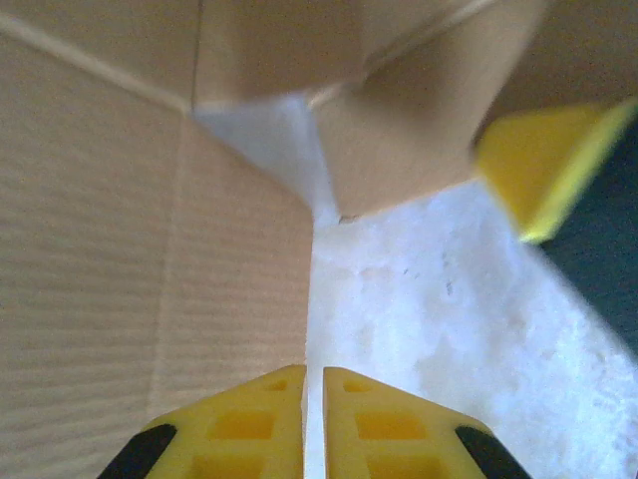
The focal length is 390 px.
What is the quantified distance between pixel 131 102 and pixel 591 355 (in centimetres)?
34.2

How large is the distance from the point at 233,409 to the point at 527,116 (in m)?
0.10

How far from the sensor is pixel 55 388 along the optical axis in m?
0.10

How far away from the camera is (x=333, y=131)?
5.86 inches

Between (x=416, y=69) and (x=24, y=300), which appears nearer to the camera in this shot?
(x=24, y=300)

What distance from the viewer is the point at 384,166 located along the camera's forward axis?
13.5 centimetres

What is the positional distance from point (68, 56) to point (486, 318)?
218 millimetres

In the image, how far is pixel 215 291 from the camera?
125 mm

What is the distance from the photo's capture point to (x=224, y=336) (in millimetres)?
124

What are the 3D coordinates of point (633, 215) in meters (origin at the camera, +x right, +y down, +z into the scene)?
(0.063, -0.005, 0.076)

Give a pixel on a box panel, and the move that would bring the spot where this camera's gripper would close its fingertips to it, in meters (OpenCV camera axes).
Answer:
[120, 259], offset (-0.055, -0.029, 0.016)

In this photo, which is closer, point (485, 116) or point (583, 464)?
point (485, 116)

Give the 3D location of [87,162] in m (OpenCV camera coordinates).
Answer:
(-0.063, -0.023, 0.109)

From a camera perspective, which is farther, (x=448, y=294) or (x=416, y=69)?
(x=448, y=294)

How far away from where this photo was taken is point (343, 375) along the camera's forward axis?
8.4cm

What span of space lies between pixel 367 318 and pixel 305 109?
3.54 inches

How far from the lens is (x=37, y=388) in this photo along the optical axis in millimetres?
93

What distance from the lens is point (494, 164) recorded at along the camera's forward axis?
10.3cm
